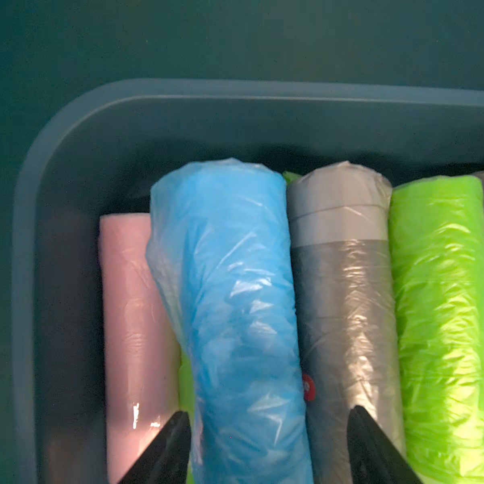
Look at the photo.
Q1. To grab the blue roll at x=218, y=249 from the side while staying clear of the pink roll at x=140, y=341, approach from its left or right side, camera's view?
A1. Right

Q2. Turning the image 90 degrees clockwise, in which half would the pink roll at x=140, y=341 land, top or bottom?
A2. Top

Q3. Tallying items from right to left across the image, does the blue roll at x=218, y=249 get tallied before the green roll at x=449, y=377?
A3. No

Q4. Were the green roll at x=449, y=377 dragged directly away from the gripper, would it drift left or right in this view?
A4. Right

